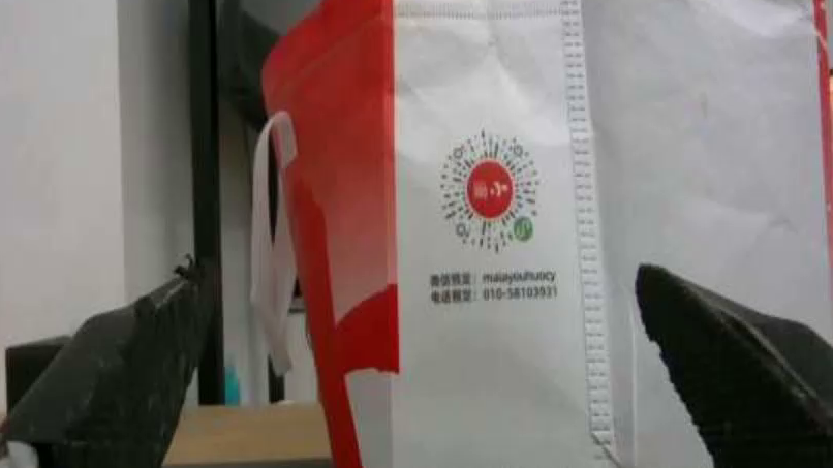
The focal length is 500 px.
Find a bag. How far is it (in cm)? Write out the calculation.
Pixel: (498, 143)
Edge pixels: (299, 276), (831, 268)
Apparent size = sqrt((831 - 299)**2 + (276 - 268)**2) = 532 px
Real size ~ 26.3 cm
Depth = focal length * real size / apparent size = 500 * 26.3 / 532 = 24.7 cm
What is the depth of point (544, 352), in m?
0.227
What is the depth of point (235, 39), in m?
0.777
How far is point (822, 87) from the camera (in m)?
0.224
